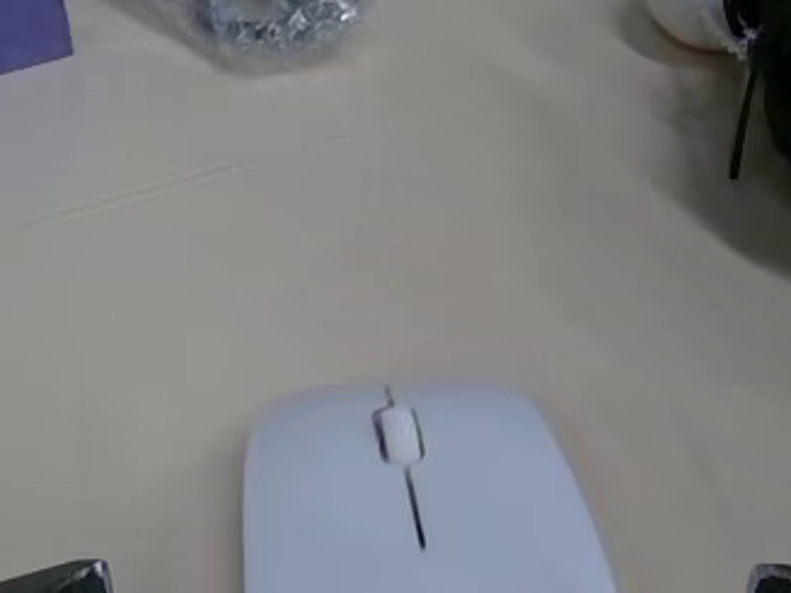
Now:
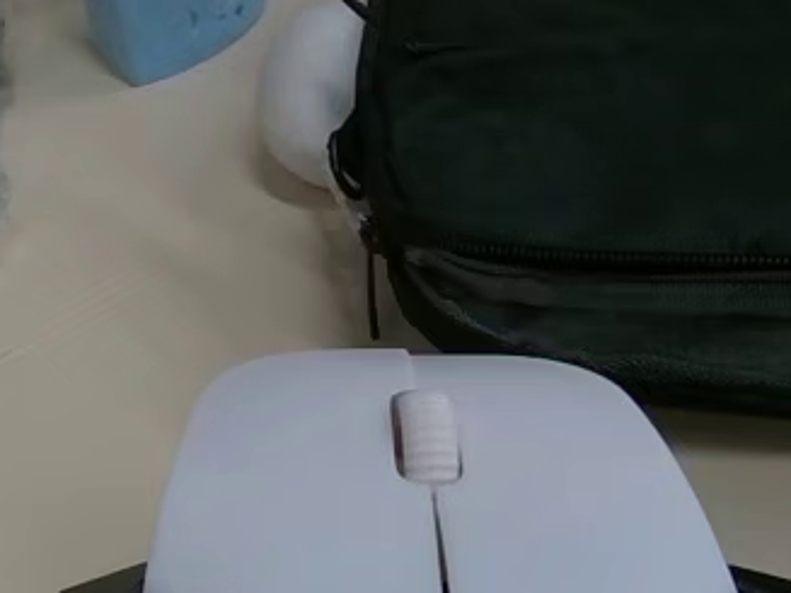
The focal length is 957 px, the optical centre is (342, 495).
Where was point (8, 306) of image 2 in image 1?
[350, 102]
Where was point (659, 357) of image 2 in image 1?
out of view
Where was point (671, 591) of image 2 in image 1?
moved
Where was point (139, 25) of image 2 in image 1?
out of view
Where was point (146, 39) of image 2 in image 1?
out of view
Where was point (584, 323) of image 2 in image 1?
out of view
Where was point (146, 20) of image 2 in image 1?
out of view
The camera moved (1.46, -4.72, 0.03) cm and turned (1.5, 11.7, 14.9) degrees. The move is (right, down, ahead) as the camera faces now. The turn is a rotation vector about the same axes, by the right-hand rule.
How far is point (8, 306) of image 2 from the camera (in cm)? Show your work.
Same point in image 1: (350, 102)
Lens distortion: small
With the camera's turn undone = (350, 102) rotated by (-1.5, -11.7, -14.9) degrees = (54, 156)
Parallax in y = 156 - 306 = -150 px
Pixels from centre = 156 - 495 = -339 px
Depth = (focal length * move down - pixels from centre * move ahead) / parallax = (957 * (-4.72) - (-339) * 0.03) / (-150) = (-4517.04 - (-10.17)) / (-150) = -4506.87 / (-150) = 30.0 cm
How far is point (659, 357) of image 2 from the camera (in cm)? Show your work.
Same point in image 1: out of view, so can't triangulate
Depth by eye ≈ 21.4 cm
